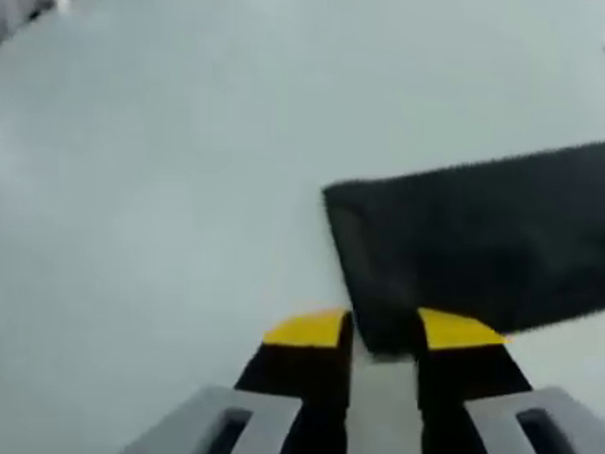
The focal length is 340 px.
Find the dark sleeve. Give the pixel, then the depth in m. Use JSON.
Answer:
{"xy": [543, 243], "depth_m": 0.131}

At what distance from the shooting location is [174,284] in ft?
0.491

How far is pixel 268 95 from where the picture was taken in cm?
23.2

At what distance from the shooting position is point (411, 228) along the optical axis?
0.148 m

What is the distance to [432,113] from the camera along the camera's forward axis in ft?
0.655

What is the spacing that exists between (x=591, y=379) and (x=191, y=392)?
0.518ft

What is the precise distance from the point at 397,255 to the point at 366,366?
0.050 m

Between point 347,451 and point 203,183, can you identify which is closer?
point 347,451

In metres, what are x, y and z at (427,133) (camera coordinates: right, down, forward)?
(0.074, -0.055, 0.188)

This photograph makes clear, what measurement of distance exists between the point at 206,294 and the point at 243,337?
0.027 meters

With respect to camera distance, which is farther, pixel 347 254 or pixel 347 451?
pixel 347 254

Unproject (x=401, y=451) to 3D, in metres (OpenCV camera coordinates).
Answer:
(0.028, 0.080, 0.097)

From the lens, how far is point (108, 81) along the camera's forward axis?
29.6 cm

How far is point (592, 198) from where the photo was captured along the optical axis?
13.7 cm

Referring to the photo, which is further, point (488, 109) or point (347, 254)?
point (488, 109)

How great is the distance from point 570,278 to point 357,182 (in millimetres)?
116

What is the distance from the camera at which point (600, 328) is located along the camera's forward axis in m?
0.102

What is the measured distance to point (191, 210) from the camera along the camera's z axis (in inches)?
6.89
